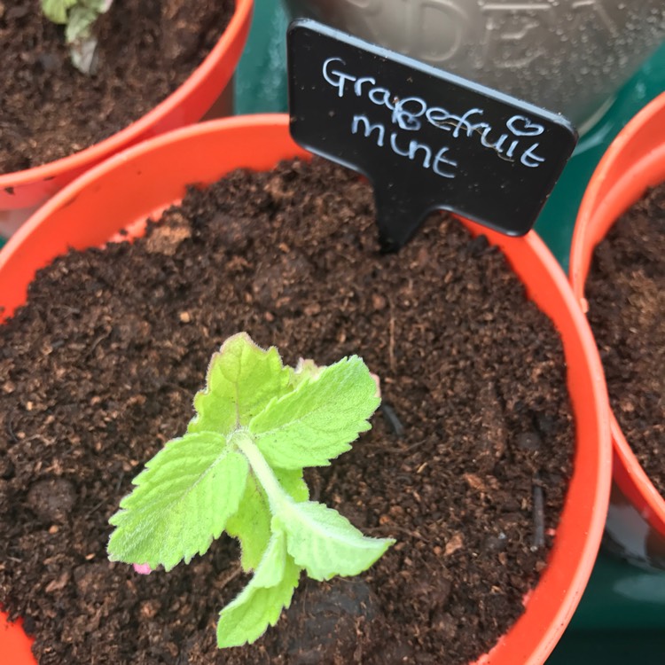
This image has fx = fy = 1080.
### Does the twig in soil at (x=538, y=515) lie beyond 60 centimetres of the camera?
nope

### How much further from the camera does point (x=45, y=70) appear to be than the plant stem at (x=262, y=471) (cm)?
10.1

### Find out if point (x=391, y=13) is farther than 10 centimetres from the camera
yep

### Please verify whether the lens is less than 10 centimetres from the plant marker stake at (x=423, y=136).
nope

